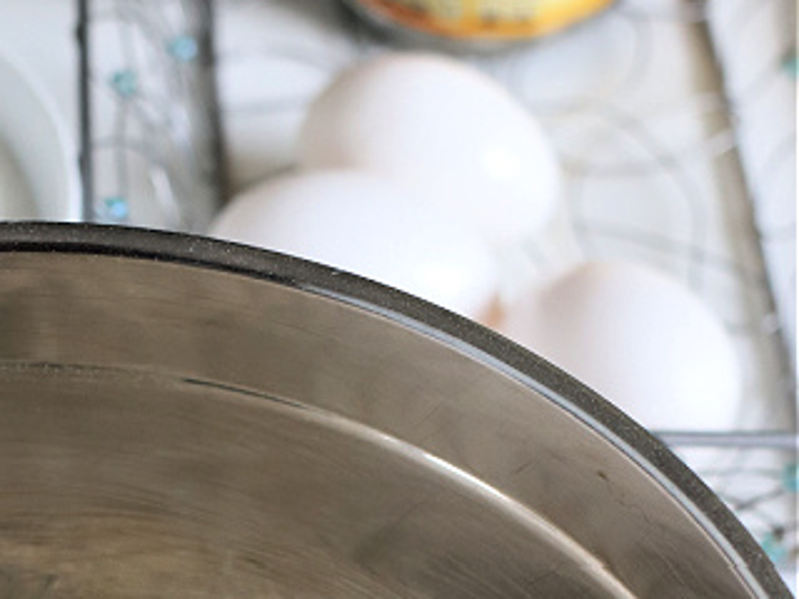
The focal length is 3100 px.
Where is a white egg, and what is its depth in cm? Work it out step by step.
Location: (365, 233)
Edges: (235, 195), (495, 273)
Span in the image = sqrt((495 - 235)^2 + (273 - 195)^2) = 271 px
Real span ≈ 5.7 cm
Distance from the camera = focal length * real span / span in the image = 3100 * 5.7 / 271 = 65.2 cm
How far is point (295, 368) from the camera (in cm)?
56.8
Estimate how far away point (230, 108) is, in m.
0.755
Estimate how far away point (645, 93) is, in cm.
76.4
